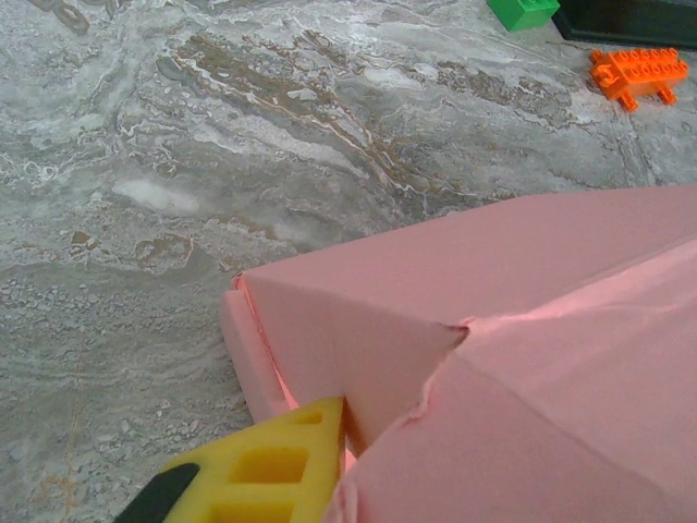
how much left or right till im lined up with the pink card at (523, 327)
Should be 2.3 cm to the right.
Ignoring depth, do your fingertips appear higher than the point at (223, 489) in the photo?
Yes.
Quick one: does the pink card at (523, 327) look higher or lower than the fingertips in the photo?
The pink card at (523, 327) is higher in the photo.
